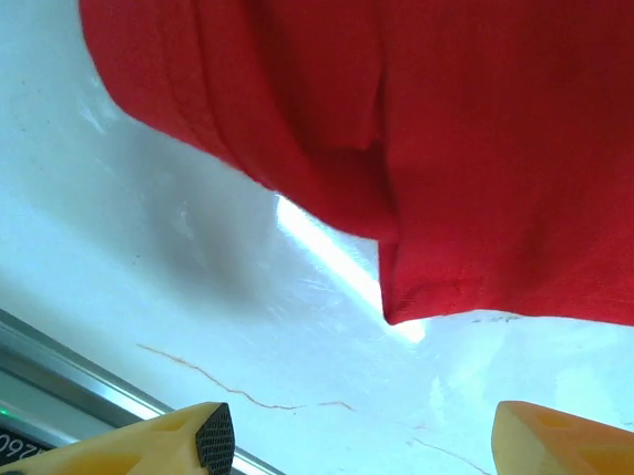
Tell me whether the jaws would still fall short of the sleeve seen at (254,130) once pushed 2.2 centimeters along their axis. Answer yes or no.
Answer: no
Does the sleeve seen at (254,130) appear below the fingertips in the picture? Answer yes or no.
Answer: No.
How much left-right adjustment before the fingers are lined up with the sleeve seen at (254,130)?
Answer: 1.9 centimeters to the left, more or less.
